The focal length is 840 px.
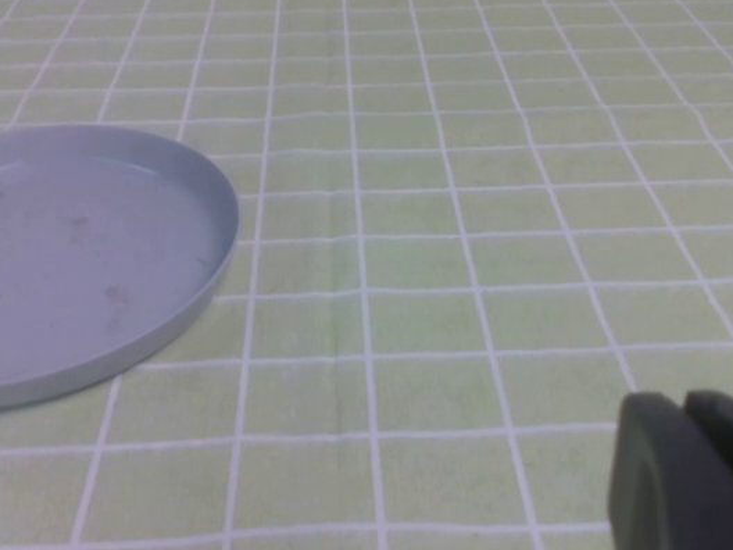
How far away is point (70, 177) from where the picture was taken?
1.470ft

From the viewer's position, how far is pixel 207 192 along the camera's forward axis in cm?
42.6

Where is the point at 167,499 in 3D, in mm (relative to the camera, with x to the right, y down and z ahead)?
(-69, 77, 289)

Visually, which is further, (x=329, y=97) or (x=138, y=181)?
(x=329, y=97)

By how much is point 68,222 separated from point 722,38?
460 mm

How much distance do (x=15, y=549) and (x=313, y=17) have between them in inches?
18.22

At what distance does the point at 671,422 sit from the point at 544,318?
26.5 cm

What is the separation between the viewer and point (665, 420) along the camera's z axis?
105 mm

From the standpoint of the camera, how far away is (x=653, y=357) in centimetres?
34.7

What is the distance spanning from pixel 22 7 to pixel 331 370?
461mm

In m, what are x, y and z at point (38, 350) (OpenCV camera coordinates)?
(-0.134, 0.031, 0.345)

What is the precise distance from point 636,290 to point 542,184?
94 mm

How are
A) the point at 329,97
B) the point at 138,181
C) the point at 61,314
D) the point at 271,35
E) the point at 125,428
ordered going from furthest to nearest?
the point at 271,35, the point at 329,97, the point at 138,181, the point at 61,314, the point at 125,428

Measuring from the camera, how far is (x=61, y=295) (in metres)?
0.373

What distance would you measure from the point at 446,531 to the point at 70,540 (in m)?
0.124

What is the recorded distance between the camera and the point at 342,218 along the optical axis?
1.392 ft

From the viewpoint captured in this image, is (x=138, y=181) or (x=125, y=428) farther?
(x=138, y=181)

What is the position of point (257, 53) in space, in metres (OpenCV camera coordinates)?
(-0.074, -0.151, 0.583)

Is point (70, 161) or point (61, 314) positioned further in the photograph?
point (70, 161)

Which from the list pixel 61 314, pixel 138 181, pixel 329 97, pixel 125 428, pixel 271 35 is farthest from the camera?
pixel 271 35

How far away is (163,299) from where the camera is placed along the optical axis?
1.212ft

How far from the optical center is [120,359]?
0.328 meters

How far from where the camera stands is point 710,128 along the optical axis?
499 mm
